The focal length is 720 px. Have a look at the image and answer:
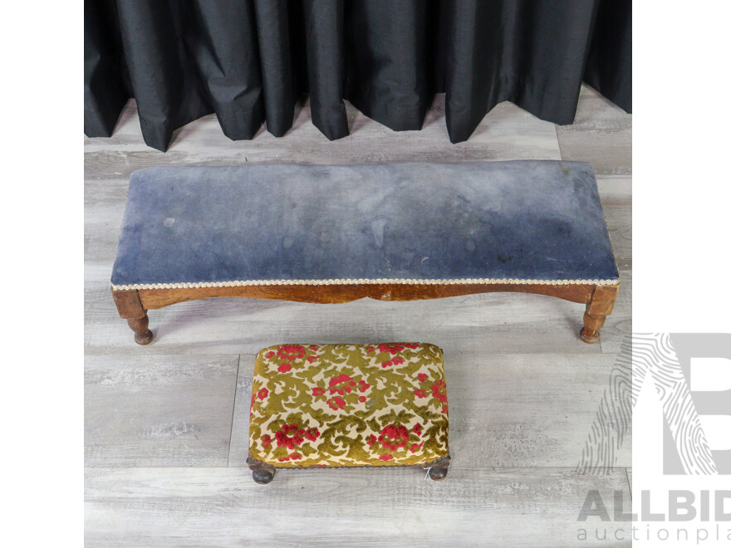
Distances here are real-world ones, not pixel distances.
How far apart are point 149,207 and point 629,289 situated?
4.14 ft

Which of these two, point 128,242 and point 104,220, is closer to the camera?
point 128,242

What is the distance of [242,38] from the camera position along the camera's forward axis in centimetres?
203

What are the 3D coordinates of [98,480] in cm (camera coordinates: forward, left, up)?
(165, 61, -48)

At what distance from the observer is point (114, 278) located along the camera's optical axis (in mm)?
1586

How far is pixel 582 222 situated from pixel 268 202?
0.72 meters

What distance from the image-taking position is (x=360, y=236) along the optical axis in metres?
1.61

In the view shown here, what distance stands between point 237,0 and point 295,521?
1352 millimetres

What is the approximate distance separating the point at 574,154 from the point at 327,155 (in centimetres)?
77

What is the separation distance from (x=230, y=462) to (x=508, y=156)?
124 cm

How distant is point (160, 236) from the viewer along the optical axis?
1.62 metres

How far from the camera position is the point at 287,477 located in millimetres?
1645

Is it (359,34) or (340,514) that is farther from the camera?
(359,34)

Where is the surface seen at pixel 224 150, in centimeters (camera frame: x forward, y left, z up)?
(227, 44, 39)

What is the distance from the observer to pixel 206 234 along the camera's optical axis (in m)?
1.61

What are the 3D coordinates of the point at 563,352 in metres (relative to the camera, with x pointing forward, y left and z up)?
(1.82, -0.50, -0.20)

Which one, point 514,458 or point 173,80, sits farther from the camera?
point 173,80

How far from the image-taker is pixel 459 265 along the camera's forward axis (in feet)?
5.18

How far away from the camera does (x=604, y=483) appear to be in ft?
5.38

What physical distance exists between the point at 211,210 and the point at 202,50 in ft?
2.33

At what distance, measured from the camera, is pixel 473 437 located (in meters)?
1.69
